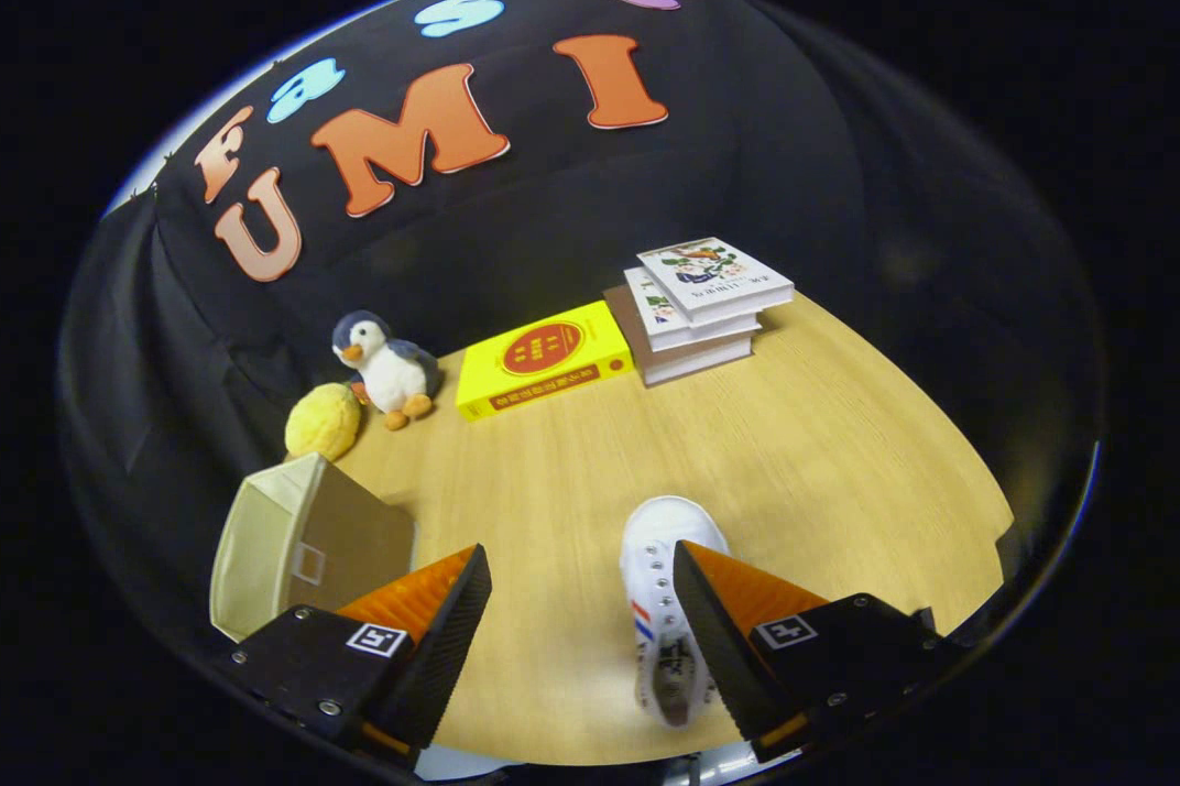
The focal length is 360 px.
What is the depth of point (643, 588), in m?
0.215
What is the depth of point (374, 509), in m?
0.333
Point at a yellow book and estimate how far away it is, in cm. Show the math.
Location: (557, 355)
Edge pixels: (457, 385), (621, 334)
Size in pixels = sqrt((621 - 457)^2 + (385 - 334)^2) = 172 px
Physical size: about 25.8 cm
Distance = focal length * physical size / size in pixels = 360 * 25.8 / 172 = 54.0 cm
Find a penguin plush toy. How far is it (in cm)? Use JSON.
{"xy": [401, 374], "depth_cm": 54.1}
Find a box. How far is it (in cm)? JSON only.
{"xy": [317, 539], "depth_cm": 23.5}
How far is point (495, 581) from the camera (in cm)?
30.1
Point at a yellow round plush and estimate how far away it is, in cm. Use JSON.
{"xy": [323, 424], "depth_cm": 51.6}
